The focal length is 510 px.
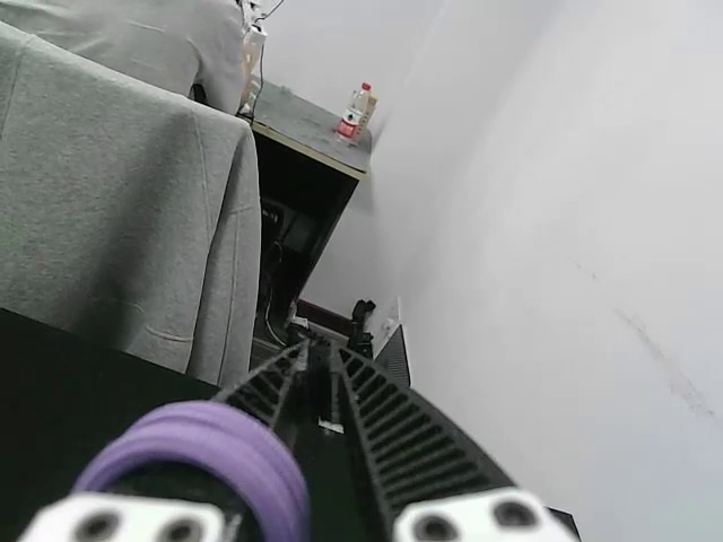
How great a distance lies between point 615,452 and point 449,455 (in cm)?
68.2

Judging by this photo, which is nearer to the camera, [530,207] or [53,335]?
[53,335]

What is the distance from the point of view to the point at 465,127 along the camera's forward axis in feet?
5.252

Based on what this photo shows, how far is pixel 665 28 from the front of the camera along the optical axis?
0.879 meters

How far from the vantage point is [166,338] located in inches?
29.23

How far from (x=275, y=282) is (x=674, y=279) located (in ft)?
4.940

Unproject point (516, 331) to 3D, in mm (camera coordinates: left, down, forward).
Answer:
(-308, 124, 971)

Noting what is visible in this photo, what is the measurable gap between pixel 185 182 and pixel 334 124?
1.113 metres

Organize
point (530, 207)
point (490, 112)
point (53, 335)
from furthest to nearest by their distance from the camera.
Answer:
point (490, 112) → point (530, 207) → point (53, 335)

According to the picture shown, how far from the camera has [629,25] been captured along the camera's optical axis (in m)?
0.990

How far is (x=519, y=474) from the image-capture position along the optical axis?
31.89 inches

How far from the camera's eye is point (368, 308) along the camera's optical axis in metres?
1.945

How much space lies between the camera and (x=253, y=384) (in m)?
0.112

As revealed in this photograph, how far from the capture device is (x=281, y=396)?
11.0 cm

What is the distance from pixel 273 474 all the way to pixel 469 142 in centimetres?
162.6

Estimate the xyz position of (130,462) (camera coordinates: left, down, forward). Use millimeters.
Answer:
(37, 32, 84)

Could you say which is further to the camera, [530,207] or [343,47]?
[343,47]

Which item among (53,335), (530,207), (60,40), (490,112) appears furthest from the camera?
(490,112)

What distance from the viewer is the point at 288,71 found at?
68.75 inches

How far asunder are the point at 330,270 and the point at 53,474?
1.553m

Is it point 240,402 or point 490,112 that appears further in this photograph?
point 490,112

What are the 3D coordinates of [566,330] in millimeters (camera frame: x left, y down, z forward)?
(-347, 105, 836)

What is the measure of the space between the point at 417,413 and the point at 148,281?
70.6cm
